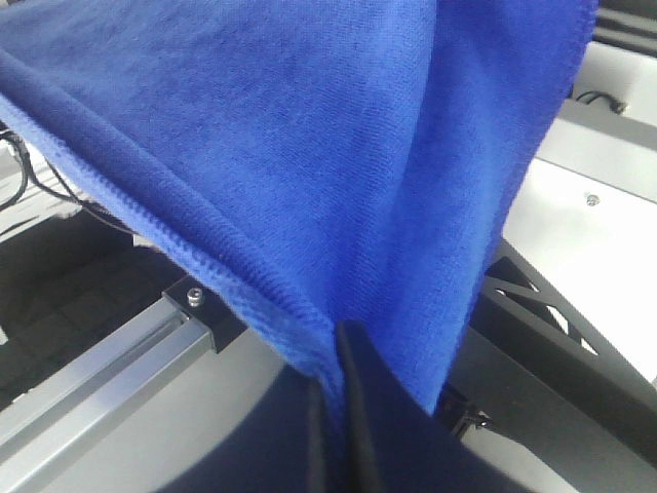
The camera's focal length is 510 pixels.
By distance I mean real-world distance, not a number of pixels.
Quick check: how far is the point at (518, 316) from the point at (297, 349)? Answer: 9 in
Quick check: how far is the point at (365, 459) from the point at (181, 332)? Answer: 9 in
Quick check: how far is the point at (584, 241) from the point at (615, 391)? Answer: 7 in
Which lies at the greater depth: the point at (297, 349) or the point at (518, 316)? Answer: The point at (518, 316)
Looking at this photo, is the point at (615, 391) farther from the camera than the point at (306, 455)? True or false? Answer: True
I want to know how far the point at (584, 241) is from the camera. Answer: 16 in
